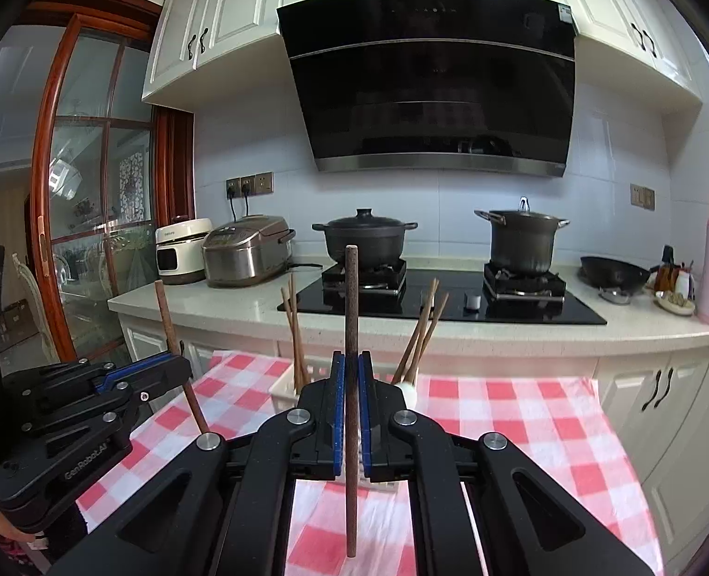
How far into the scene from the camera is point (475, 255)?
1021 mm

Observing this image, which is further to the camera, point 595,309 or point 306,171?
point 306,171

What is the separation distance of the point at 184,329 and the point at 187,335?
20 mm

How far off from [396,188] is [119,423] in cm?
107.2

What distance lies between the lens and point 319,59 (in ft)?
2.23

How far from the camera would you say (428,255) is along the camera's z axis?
3.511 ft

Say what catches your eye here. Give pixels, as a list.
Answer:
- glass-fronted cabinet [93,215]
- basket [286,390]

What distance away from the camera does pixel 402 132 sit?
2.714ft

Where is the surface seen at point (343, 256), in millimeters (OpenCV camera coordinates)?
(-31, -87, 790)

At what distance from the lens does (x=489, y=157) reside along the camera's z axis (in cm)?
81.4

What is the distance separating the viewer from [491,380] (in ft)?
1.66

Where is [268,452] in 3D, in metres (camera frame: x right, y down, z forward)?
(-0.022, 0.042, 0.063)

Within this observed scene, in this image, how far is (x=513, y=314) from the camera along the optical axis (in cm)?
57.9

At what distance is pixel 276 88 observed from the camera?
101.2cm

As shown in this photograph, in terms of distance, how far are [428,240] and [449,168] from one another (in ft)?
0.95

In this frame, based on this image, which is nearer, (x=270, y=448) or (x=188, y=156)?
(x=270, y=448)

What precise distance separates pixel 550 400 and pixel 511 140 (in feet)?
2.55

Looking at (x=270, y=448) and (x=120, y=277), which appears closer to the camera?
(x=270, y=448)
